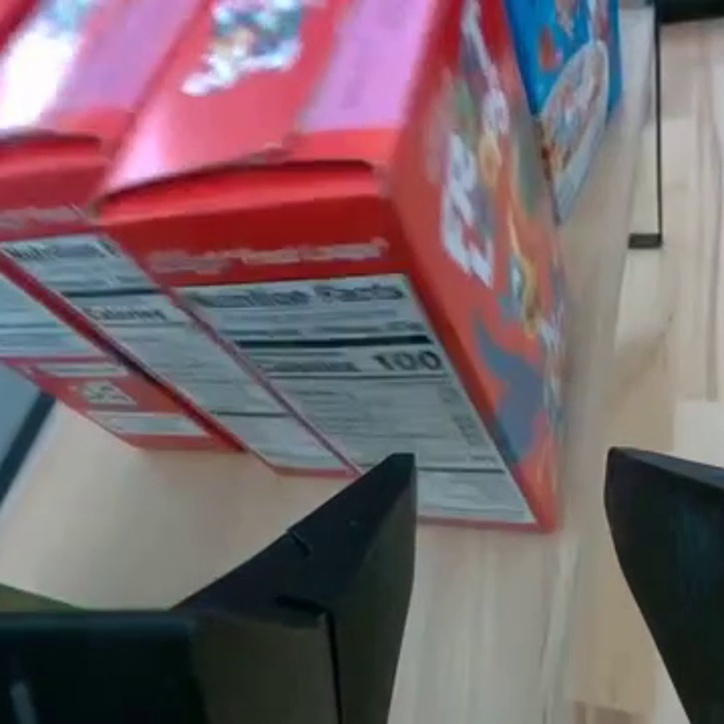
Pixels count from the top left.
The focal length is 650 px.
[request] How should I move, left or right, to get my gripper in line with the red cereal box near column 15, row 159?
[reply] left
